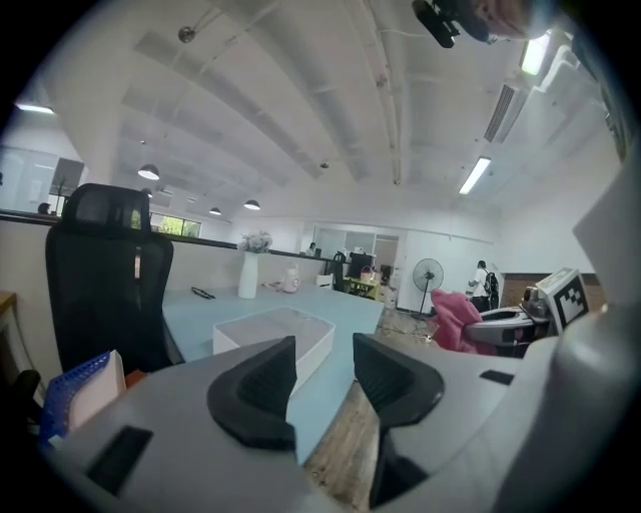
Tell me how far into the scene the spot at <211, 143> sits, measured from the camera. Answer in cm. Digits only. 258.5
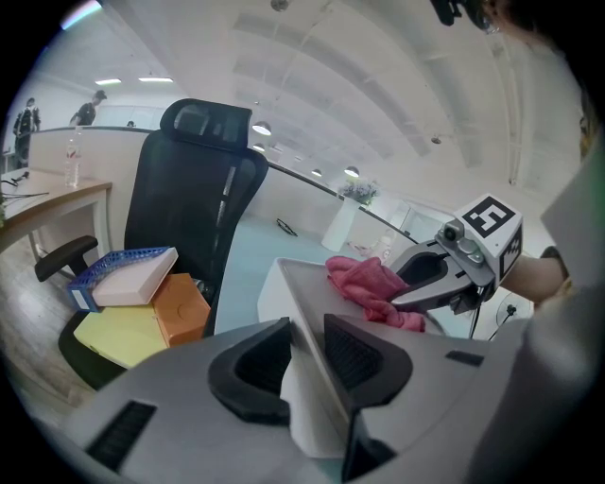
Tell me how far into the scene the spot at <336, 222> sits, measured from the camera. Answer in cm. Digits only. 60.7
